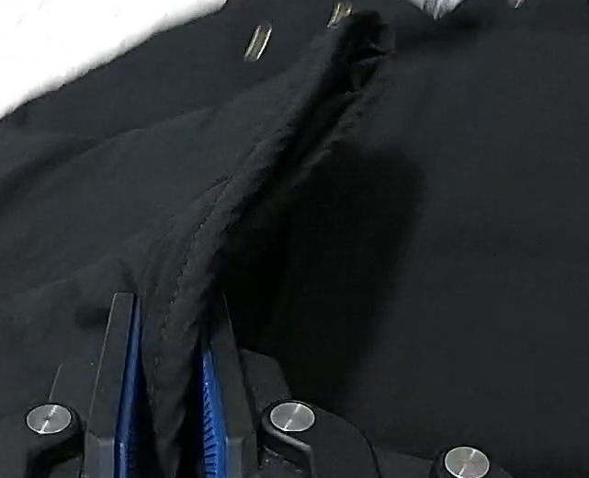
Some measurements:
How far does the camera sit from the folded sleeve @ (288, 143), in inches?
It's roughly 5.1 inches from the lens.

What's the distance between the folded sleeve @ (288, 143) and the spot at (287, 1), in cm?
approx 19.7 centimetres

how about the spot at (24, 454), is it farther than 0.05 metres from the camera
Yes

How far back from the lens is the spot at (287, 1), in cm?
The camera is 29.4 centimetres from the spot at (287, 1).

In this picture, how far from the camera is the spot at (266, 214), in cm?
It's 12.4 centimetres away.

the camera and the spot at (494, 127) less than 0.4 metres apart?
Yes

